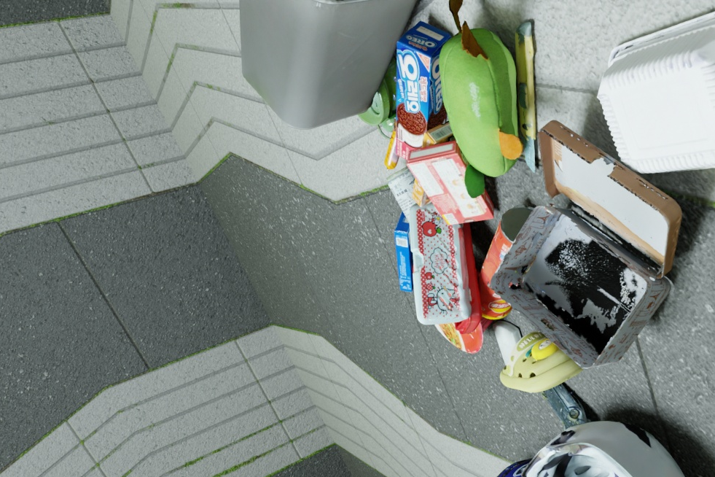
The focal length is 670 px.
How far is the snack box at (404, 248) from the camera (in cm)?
121.0
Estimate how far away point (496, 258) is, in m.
0.943
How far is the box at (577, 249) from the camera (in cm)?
76.4
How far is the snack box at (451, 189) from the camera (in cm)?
94.2
